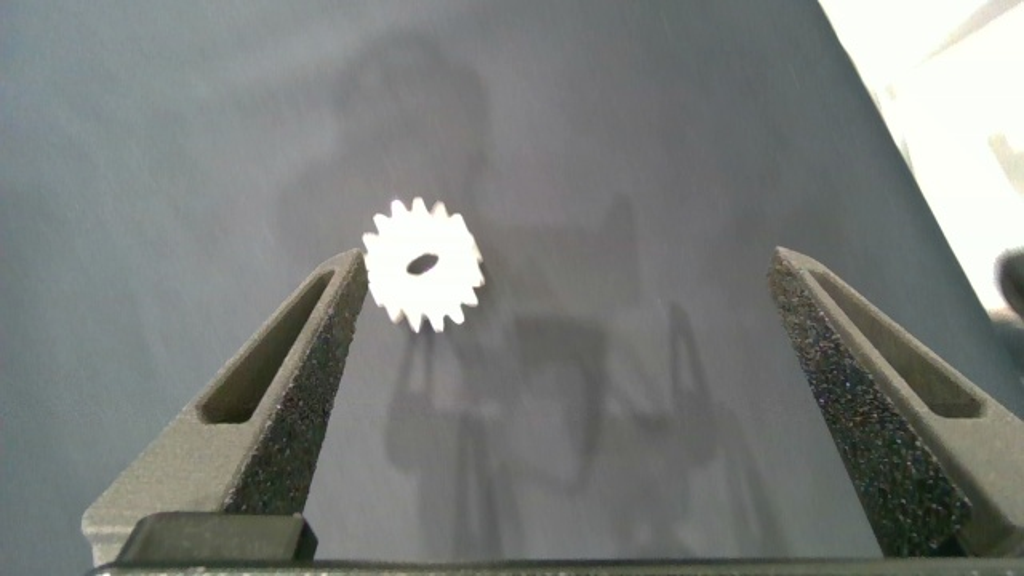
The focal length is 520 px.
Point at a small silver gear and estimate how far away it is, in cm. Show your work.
Pixel: (424, 258)
Endpoints: (415, 199), (432, 326)
Span in pixels = sqrt((432 - 415)^2 + (326 - 199)^2) = 128 px
Real span ≈ 4.8 cm
Distance from the camera = focal length * real span / span in pixels = 520 * 4.8 / 128 = 19.5 cm
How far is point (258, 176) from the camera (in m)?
0.214
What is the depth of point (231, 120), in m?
0.216
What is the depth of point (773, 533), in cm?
21.1
